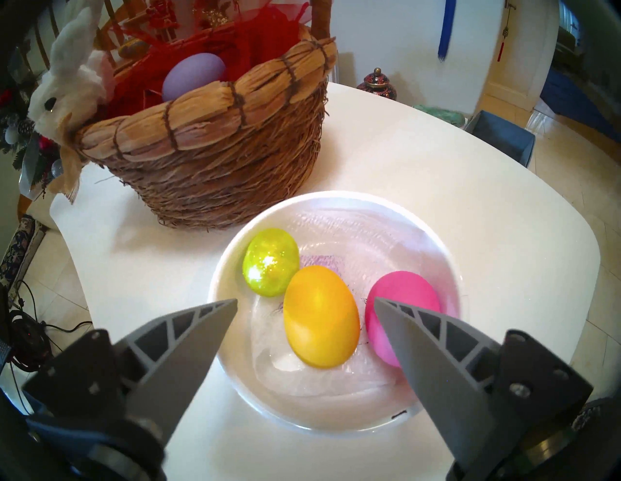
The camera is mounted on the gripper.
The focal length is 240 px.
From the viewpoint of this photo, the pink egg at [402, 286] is 5 in away.
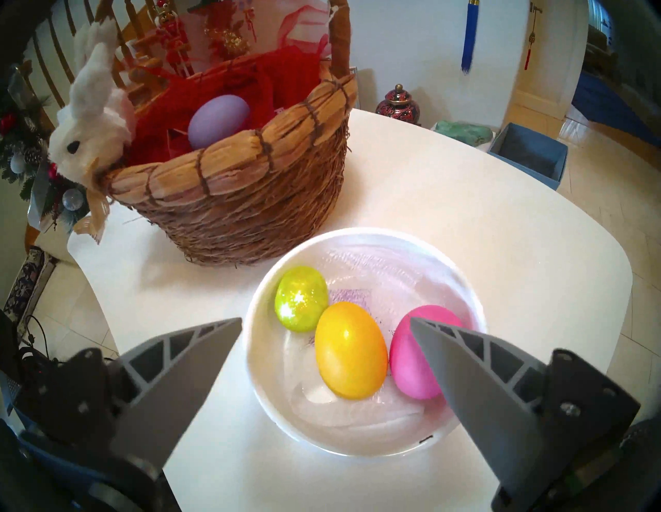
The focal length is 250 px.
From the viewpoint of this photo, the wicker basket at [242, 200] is 7 in away.
